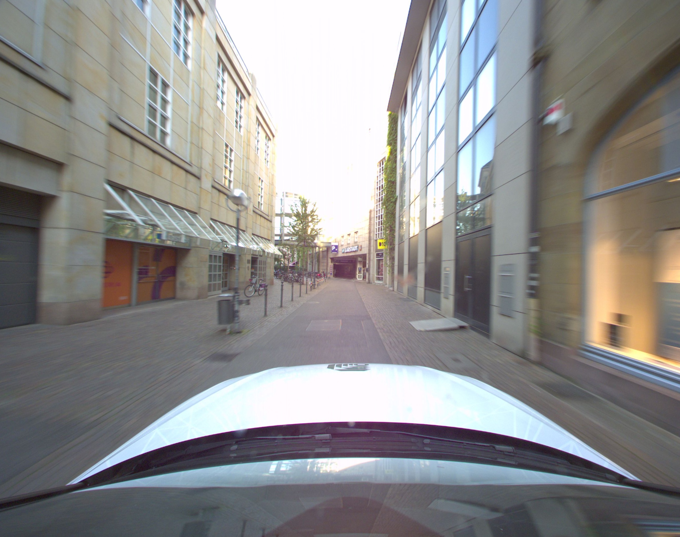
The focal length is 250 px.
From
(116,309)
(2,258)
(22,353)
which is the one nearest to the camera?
(22,353)

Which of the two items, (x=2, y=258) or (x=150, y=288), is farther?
(x=150, y=288)

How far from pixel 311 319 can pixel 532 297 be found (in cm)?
559

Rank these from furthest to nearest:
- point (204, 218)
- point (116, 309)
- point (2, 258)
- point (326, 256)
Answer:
1. point (326, 256)
2. point (204, 218)
3. point (116, 309)
4. point (2, 258)

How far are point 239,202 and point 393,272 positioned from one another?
13.3 meters

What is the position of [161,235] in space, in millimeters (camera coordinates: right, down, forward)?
(-6925, -1186, 9606)

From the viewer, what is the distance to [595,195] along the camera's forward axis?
345 centimetres

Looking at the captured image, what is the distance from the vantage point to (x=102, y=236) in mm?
6977

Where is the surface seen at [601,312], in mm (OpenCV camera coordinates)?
(3733, 650, 3702)

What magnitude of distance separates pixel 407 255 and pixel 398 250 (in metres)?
2.87

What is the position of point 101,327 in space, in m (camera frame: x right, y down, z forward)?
(-5.91, 1.46, 6.19)

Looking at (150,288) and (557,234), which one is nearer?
(557,234)

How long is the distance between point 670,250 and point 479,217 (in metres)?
4.22

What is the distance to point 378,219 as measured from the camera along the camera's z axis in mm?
26308

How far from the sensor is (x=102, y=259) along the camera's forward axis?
6979 millimetres

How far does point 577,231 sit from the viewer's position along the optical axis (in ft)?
12.0

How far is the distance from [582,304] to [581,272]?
461 mm

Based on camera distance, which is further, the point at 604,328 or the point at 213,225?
the point at 213,225

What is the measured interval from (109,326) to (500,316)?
9.13 m

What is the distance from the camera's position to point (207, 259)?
39.5ft

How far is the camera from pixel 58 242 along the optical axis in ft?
20.5

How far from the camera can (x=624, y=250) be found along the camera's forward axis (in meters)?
3.97

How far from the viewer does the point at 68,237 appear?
625 centimetres
